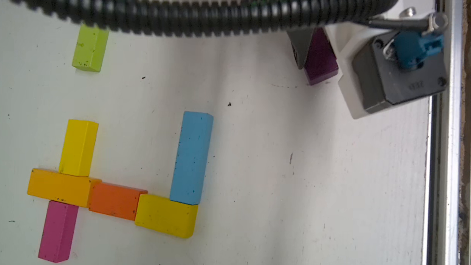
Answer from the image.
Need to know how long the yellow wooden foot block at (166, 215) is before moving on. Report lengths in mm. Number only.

64

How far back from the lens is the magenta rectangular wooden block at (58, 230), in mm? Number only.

283

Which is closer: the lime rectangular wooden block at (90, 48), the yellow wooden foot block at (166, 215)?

yellow wooden foot block

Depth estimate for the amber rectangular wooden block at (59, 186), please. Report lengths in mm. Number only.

289

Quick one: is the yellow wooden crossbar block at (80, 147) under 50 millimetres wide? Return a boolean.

True

